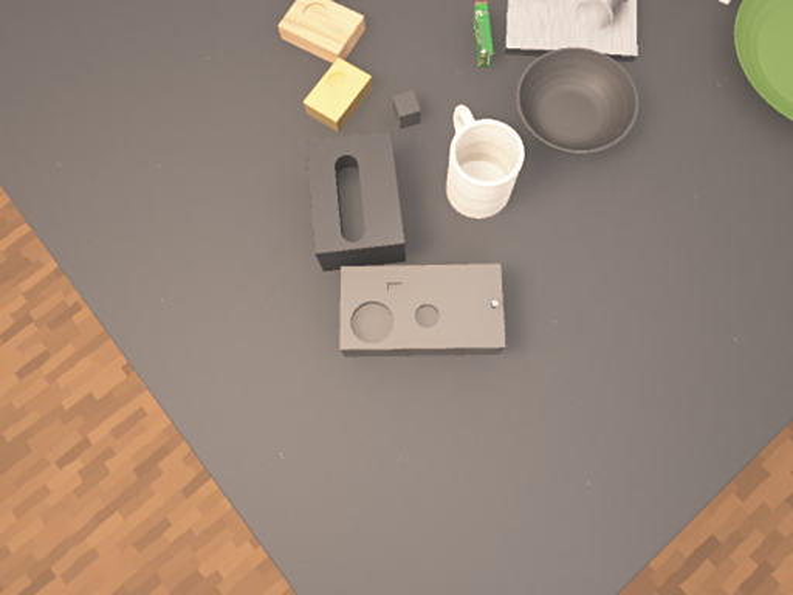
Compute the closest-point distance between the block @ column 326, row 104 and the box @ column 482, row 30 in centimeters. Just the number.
12

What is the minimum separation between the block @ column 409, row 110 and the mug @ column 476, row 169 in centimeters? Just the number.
4

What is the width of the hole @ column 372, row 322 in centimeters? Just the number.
4

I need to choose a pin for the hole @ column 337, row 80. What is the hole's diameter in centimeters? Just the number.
2

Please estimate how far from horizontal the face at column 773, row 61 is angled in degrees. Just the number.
0

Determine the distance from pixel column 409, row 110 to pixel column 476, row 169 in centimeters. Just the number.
9

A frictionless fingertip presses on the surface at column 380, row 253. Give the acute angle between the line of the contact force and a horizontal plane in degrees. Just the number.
1

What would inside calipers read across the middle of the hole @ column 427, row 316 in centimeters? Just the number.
2

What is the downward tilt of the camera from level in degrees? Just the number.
75

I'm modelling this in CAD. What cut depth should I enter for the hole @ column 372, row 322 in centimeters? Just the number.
1

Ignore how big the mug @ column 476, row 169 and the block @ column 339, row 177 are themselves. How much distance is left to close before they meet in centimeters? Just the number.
5

